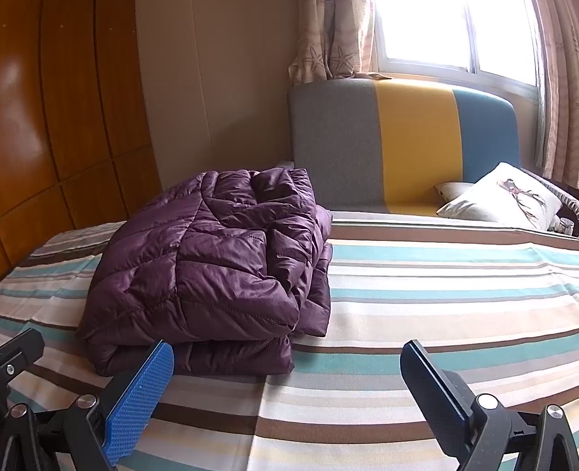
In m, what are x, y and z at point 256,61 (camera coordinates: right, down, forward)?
(-0.166, -0.933, 1.277)

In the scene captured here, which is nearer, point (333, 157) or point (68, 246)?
point (68, 246)

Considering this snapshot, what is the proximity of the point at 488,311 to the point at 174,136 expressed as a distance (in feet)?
5.73

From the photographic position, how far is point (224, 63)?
1312 millimetres

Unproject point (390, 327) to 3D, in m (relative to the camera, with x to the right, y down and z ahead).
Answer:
(0.101, 0.090, 0.257)

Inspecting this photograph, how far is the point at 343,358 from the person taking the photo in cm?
22.7

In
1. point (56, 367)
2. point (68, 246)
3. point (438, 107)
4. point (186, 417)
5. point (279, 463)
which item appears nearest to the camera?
point (279, 463)

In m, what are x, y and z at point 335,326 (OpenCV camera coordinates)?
(0.046, 0.090, 0.266)

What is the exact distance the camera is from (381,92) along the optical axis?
1035 millimetres

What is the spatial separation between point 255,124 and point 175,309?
4.678 ft

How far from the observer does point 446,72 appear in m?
1.17

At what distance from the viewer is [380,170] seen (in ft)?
3.63

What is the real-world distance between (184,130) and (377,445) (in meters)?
1.74

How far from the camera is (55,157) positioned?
0.88 metres

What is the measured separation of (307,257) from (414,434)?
0.561 feet

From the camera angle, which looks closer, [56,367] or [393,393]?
[393,393]

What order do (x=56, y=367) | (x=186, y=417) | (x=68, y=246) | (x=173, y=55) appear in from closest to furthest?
1. (x=186, y=417)
2. (x=56, y=367)
3. (x=68, y=246)
4. (x=173, y=55)

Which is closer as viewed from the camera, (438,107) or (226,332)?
(226,332)

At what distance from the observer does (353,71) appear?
1125 mm

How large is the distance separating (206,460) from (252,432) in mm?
41

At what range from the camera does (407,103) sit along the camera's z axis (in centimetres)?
102.1

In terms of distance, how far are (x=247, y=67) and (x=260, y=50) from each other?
12.1 cm

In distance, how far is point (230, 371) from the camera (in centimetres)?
20.8
